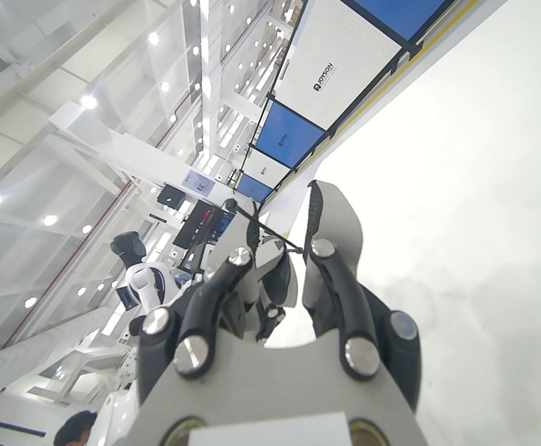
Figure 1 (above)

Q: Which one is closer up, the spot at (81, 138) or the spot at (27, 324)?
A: The spot at (81, 138).
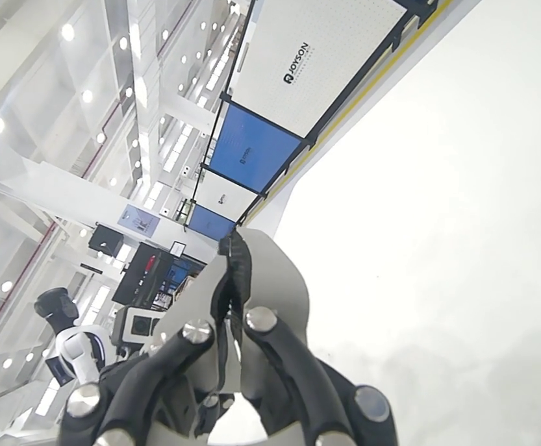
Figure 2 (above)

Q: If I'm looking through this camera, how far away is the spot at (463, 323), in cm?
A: 19 cm.
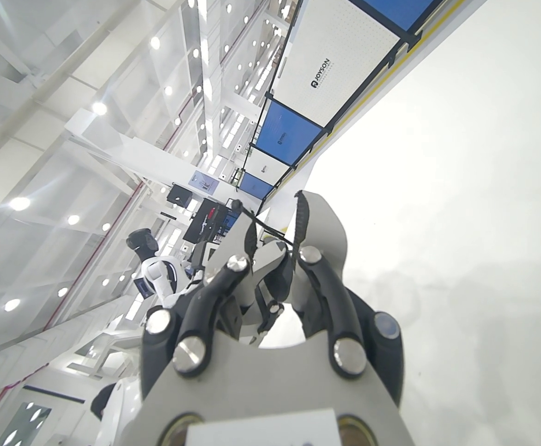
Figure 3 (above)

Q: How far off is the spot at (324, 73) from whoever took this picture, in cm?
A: 225 cm.
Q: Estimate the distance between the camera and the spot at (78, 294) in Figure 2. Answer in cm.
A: 583 cm.
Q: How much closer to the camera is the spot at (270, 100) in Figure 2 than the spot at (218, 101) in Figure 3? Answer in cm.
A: 324 cm.
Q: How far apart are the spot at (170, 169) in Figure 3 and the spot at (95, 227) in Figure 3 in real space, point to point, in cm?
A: 285 cm.
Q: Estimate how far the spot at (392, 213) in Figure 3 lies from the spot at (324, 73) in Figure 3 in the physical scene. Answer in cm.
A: 265 cm.
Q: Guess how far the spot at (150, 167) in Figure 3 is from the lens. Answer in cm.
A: 501 cm.
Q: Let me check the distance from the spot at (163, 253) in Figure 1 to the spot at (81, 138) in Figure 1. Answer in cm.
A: 325 cm.
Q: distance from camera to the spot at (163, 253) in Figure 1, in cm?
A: 635 cm.
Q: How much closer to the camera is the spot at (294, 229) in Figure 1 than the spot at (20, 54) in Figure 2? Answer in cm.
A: 381 cm.
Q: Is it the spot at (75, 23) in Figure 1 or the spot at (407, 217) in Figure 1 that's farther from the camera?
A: The spot at (75, 23) in Figure 1.
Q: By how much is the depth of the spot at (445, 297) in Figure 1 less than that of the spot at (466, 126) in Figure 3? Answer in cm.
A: 3 cm.
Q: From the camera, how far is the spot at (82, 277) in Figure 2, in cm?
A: 596 cm.
